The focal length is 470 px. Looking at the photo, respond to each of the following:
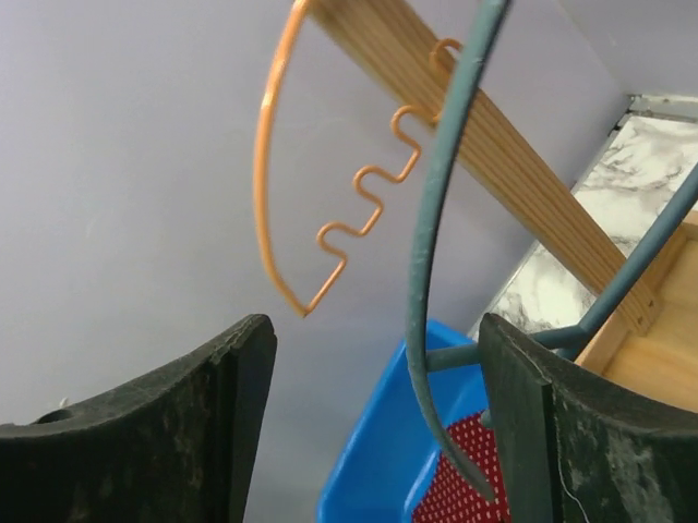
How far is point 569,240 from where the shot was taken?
406 millimetres

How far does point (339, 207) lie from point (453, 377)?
287 mm

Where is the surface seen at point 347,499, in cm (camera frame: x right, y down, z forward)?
(-0.1, 31.5, 62.3)

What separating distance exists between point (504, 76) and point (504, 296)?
12.38 inches

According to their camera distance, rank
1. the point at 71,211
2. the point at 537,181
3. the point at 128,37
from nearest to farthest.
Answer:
1. the point at 537,181
2. the point at 128,37
3. the point at 71,211

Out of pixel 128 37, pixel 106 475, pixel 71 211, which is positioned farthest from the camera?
pixel 71 211

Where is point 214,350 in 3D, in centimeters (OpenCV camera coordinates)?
(-3.1, 2.1, 11.3)

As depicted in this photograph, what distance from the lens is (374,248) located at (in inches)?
25.66

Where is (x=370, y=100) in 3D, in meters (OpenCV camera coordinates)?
(0.027, -0.196, 0.577)

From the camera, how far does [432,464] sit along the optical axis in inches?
25.47

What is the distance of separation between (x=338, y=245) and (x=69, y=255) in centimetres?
30.3

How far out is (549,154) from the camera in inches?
27.28

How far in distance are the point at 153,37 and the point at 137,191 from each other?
0.157 m

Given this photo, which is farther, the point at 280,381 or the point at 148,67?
the point at 280,381

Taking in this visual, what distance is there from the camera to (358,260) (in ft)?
2.135

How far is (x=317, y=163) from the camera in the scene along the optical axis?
58.4 centimetres

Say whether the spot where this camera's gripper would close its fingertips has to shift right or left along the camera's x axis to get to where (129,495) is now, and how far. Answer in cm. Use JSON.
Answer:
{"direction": "left", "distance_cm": 4.0}

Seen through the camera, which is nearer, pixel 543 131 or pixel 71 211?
pixel 71 211

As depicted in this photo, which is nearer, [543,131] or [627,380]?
[627,380]

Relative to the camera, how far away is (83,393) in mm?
592

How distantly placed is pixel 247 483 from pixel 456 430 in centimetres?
54.4

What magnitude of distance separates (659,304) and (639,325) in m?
0.034

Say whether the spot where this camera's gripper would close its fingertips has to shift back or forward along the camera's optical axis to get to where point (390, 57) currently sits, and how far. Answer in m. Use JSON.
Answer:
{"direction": "forward", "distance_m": 0.147}

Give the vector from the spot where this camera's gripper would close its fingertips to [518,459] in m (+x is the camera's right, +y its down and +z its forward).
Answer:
(0.029, 0.024, -0.049)

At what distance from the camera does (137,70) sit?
0.492m

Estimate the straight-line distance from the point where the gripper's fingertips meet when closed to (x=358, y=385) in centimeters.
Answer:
60.4

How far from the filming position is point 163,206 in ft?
1.790
